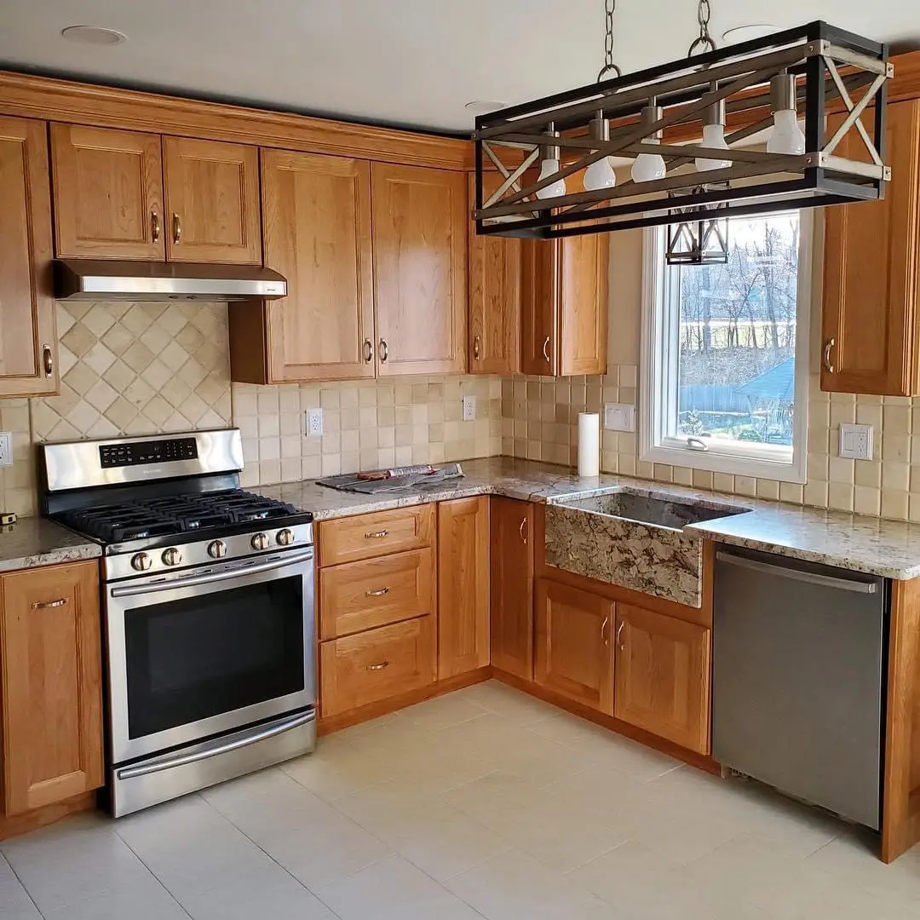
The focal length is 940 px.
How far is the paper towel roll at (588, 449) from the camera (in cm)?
411.3
